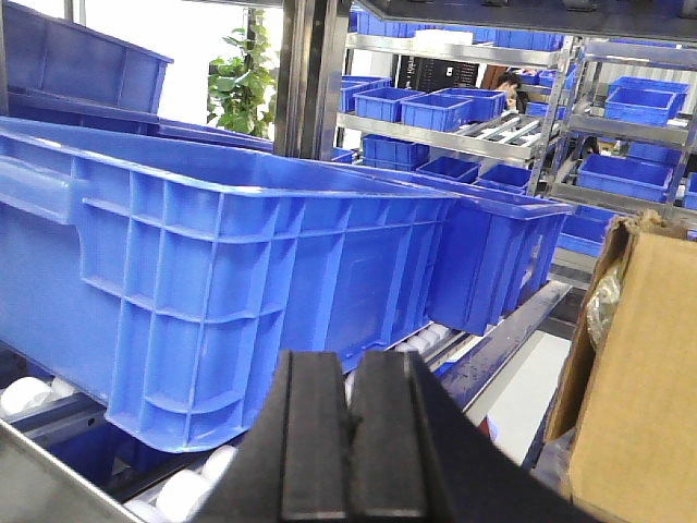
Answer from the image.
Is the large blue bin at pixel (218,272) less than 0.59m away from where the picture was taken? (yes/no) yes
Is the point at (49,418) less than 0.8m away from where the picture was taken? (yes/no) yes
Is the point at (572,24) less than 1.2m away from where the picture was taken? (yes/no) yes
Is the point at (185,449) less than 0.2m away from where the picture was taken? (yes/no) no
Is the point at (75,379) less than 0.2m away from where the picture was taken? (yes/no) no
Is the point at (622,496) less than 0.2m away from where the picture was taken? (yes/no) no
